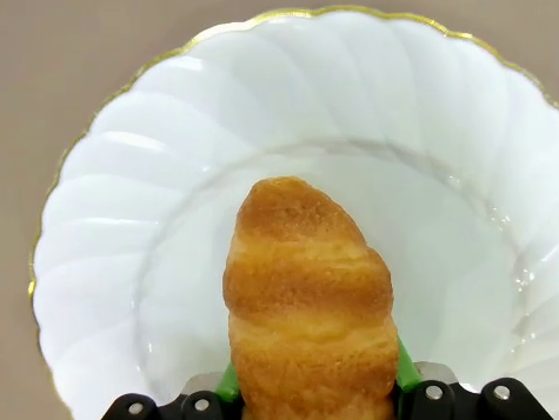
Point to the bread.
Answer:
(312, 307)
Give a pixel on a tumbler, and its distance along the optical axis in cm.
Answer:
not visible
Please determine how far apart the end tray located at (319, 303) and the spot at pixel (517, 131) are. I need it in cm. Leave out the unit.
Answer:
can't see any end tray
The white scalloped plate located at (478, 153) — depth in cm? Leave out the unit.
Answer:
12.3
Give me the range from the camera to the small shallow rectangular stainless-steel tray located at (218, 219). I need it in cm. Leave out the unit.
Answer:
not visible
